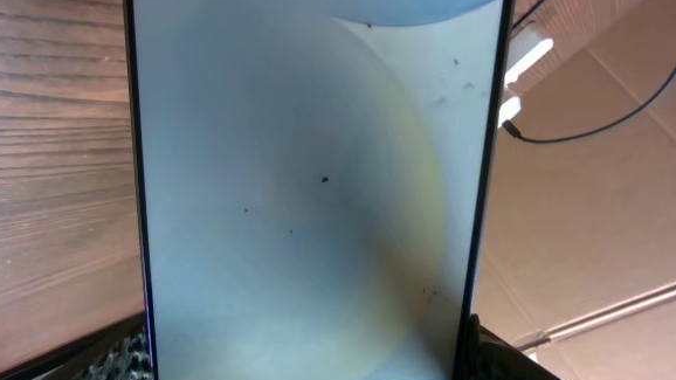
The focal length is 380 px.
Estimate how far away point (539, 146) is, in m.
0.740
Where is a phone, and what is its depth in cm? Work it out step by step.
Pixel: (317, 98)
Edges: (139, 205), (483, 205)
Size in the image = 483 - 139 = 344 px
Physical size ≈ 7.3 cm
Distance from the camera = focal length · physical size / size in the image = 380 · 7.3 / 344 = 8.1 cm
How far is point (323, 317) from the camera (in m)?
0.087
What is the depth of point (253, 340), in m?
0.089
